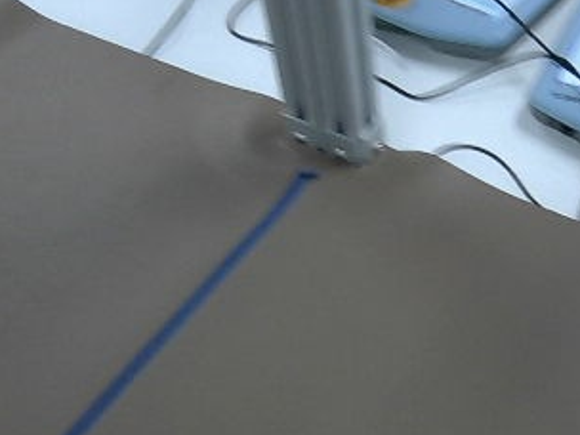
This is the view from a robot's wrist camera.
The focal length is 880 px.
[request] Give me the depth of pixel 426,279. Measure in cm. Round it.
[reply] 54 cm.
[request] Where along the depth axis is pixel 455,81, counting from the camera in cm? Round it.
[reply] 83 cm.
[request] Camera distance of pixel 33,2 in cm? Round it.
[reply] 101 cm.
